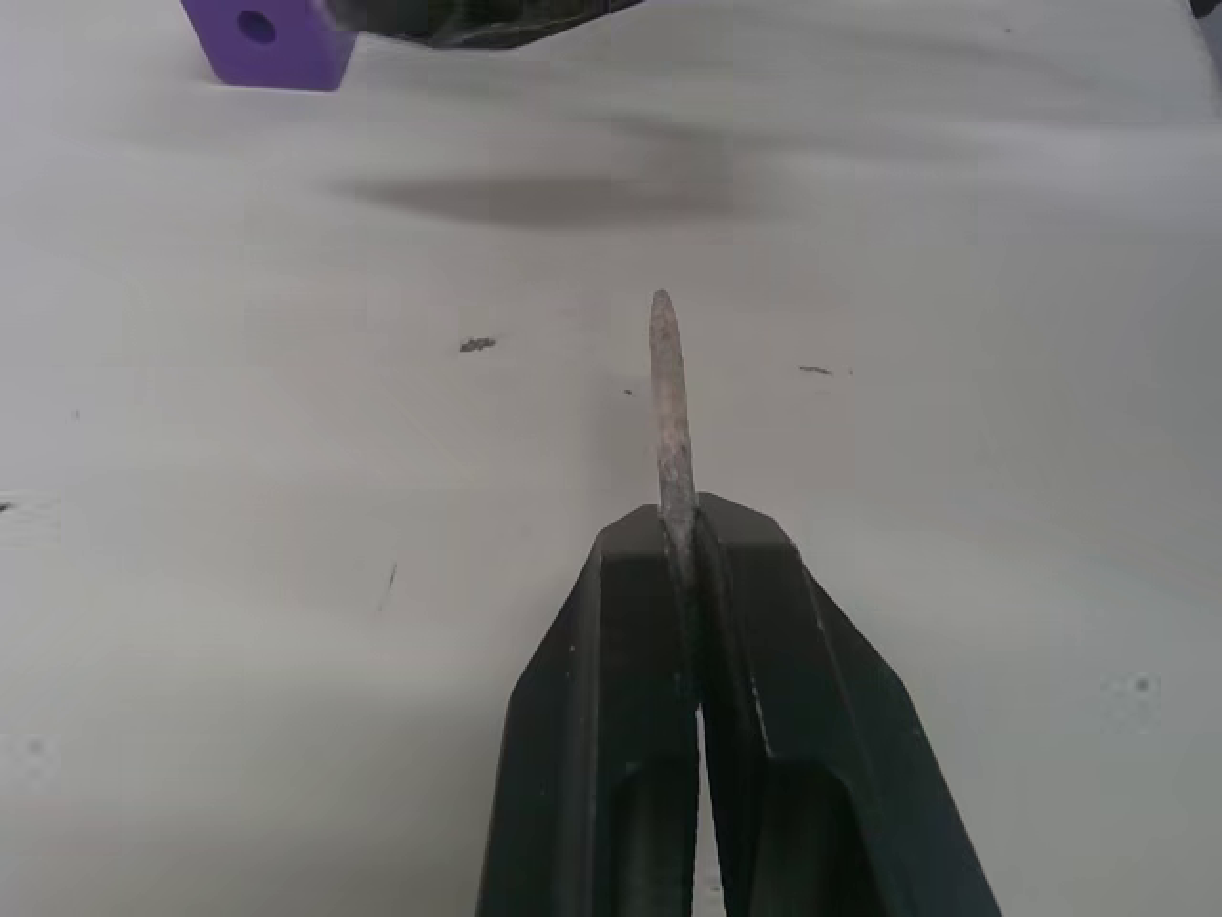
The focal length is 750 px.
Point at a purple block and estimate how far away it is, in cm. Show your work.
Location: (260, 42)
Edges: (203, 44), (352, 44)
Size in pixels = 352 - 203 = 149 px
True size: about 3.2 cm
Distance from the camera = focal length * true size / size in pixels = 750 * 3.2 / 149 = 16.1 cm
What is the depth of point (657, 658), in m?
0.064
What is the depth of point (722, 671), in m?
0.067
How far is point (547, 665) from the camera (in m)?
0.069
